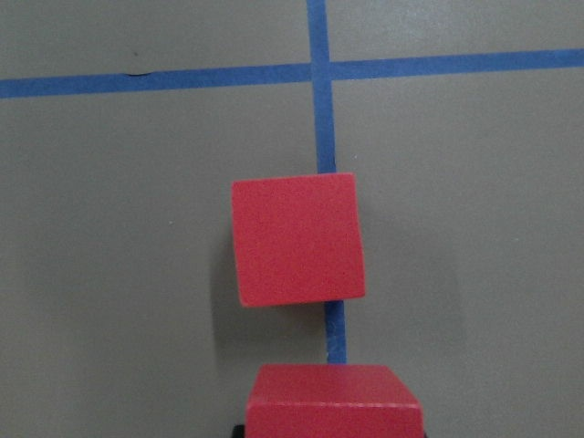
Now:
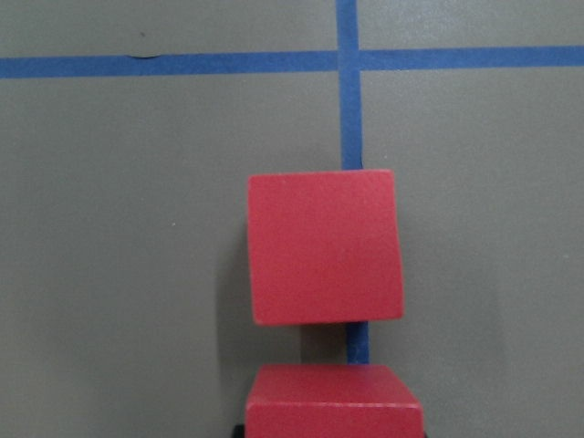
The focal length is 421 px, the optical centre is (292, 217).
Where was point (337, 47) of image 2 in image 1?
[310, 60]
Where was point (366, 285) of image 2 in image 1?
[334, 270]
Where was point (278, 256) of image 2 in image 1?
[259, 249]
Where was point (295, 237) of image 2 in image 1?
[273, 232]
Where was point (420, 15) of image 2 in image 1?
[384, 28]
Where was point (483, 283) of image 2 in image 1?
[443, 265]
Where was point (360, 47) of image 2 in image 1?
[331, 59]
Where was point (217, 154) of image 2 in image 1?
[207, 159]
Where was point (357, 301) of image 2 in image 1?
[326, 284]
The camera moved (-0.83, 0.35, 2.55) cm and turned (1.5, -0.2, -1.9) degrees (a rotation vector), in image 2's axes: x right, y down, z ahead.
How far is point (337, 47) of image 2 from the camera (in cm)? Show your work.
Same point in image 1: (310, 60)
Lens distortion: small
Corrected for the turn = (310, 60) rotated by (-1.5, 0.2, 1.9) degrees = (316, 73)
Shift in y = 73 − 47 = 26 px
Pixels from centre = 73 − 217 = -144 px
Depth = (focal length × move down − pixels from centre × move ahead) ÷ shift = (421 × 0.35 − (-144) × 2.55) ÷ 26 = (147.35 − (-367.2)) ÷ 26 = 514.55 ÷ 26 = 19.8 cm
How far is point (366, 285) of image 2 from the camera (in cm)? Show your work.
Same point in image 1: (334, 270)
Lens distortion: small
Corrected for the turn = (334, 270) rotated by (-1.5, 0.2, 1.9) degrees = (334, 283)
Shift in x = 334 − 366 = -32 px
Pixels from centre = 334 − 292 = 42 px
Depth = (focal length × move right − pixels from centre × move ahead) ÷ shift = (421 × (-0.83) − 42 × 2.55) ÷ (-32) = (-349.43 − 107.1) ÷ (-32) = -456.53 ÷ (-32) = 14.3 cm
